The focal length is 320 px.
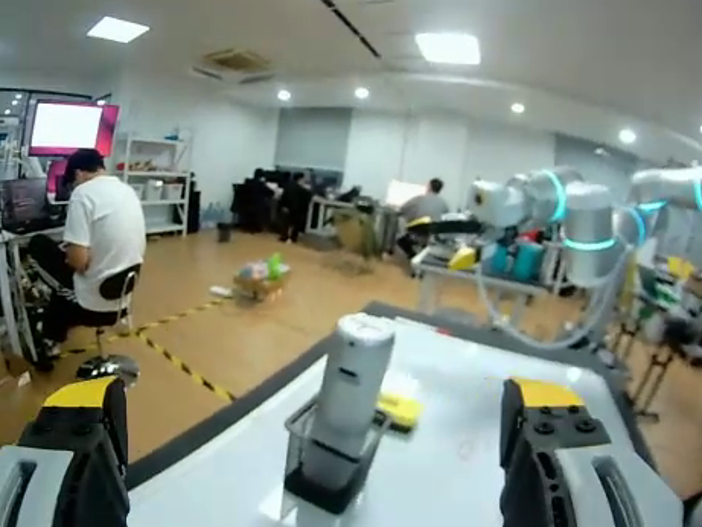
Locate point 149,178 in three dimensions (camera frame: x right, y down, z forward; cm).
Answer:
(-296.2, -123.6, 399.8)

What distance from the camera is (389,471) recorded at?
0.316 meters

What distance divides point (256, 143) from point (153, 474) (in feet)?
20.760

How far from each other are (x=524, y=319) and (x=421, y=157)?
10.049 feet

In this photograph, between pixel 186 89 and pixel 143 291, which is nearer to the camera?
pixel 143 291

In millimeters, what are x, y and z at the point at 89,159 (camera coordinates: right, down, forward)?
(-1143, -449, 1017)

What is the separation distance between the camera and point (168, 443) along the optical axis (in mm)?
283

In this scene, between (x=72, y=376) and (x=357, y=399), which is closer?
(x=357, y=399)

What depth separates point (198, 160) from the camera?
15.651ft

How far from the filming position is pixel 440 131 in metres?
4.774

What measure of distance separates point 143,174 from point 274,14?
2.855m

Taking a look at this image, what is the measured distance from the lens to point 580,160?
4025 millimetres

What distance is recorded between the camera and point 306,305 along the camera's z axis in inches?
111.87

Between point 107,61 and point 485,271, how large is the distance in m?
5.079

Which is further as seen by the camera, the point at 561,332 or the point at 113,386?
the point at 561,332

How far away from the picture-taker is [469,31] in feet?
7.236

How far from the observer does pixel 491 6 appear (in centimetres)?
172.9
